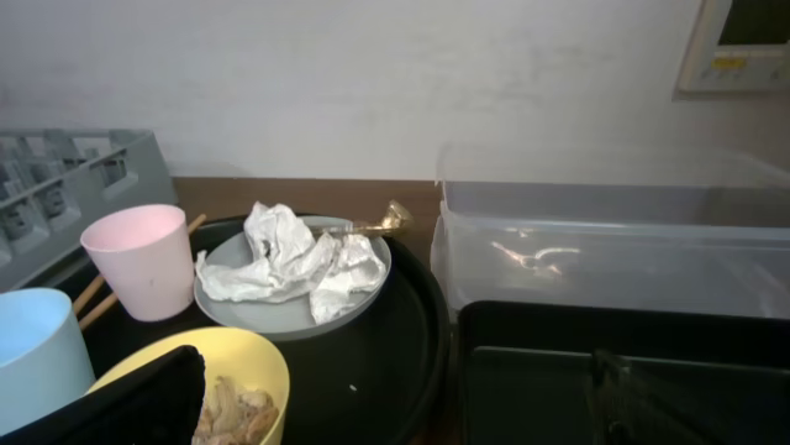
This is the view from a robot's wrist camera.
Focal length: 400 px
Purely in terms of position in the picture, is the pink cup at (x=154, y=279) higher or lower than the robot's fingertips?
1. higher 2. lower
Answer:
1
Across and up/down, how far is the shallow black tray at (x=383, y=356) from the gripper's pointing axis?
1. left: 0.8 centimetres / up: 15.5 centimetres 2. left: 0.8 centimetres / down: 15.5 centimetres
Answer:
2
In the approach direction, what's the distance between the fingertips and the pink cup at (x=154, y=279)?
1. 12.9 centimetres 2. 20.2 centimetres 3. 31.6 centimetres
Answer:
2
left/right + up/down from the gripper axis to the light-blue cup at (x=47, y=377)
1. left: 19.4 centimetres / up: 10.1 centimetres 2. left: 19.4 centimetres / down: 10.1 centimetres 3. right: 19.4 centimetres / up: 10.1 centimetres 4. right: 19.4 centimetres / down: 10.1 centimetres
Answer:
2
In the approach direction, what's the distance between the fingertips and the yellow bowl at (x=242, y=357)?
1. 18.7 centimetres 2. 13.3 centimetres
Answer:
2
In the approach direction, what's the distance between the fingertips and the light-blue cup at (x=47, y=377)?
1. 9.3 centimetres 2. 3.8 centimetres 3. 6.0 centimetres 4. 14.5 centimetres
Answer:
1
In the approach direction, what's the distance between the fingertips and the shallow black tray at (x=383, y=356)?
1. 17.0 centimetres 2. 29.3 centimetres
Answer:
1
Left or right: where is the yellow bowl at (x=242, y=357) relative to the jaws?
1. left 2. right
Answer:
1
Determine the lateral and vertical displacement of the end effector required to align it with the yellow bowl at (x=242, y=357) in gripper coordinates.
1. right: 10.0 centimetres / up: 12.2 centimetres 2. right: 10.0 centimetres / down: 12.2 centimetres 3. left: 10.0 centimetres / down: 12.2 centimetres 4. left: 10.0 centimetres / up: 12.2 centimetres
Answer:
3
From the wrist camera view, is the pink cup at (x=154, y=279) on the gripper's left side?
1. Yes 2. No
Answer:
1
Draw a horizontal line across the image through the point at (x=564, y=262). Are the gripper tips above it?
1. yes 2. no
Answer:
2
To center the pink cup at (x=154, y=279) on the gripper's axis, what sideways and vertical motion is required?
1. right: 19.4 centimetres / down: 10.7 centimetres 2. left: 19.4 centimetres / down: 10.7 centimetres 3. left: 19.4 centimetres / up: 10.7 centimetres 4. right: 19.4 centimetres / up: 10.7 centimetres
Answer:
2
